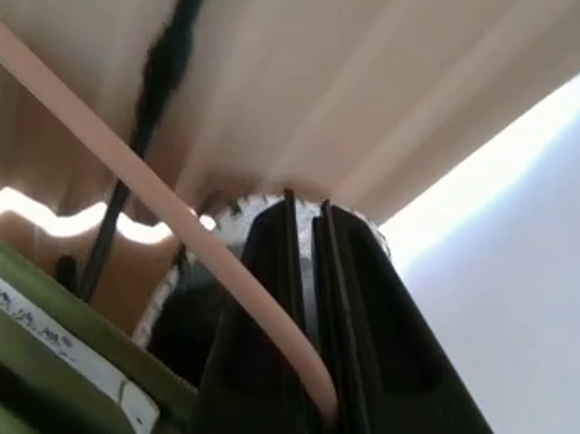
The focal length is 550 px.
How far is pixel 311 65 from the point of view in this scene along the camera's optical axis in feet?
2.797

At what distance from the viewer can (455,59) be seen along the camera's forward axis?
0.874 meters

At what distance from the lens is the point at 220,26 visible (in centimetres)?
75.2

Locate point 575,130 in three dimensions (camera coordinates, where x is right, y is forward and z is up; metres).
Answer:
(0.457, 0.904, 0.138)

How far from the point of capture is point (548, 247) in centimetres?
93.1

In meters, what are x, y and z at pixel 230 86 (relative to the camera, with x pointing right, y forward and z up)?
(-0.093, 0.865, 0.203)

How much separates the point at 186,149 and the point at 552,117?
624mm

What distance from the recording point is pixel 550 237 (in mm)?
929

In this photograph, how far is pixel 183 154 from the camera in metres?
0.997

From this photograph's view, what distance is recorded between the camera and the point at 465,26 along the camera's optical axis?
0.818 metres

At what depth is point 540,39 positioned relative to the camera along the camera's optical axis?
852 millimetres

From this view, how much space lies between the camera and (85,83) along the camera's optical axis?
2.567 feet

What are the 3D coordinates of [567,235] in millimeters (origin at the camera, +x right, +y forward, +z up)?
(448, 905, -31)
